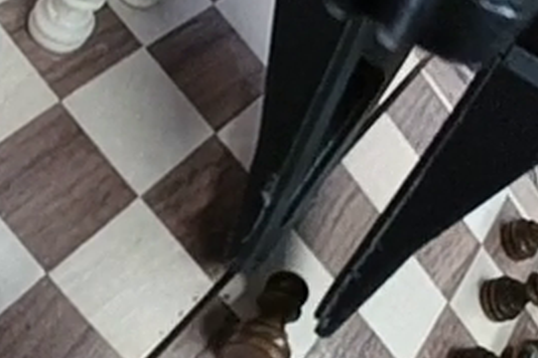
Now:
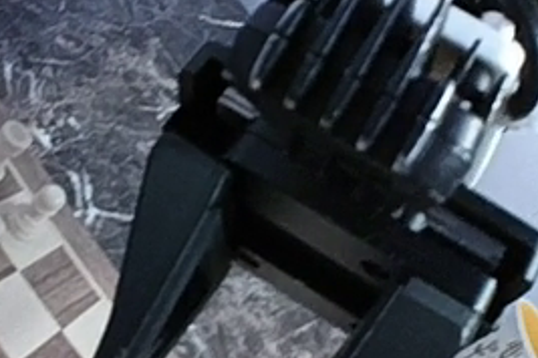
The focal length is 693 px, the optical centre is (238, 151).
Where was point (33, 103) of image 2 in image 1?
out of view
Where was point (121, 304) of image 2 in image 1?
moved
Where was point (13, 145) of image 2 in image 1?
out of view
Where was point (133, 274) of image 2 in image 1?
moved
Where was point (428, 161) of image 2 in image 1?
moved
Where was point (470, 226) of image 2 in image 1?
moved
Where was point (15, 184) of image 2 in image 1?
out of view
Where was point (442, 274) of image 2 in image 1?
moved
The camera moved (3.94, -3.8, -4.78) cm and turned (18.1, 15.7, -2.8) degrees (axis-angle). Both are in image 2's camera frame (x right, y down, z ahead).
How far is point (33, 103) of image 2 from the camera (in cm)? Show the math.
Match in image 1: out of view, so can't triangulate
Depth by eye ≈ 37.6 cm
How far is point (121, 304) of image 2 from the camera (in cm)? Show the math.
Match in image 1: it moved, so can't triangulate
Depth by eye ≈ 15.5 cm
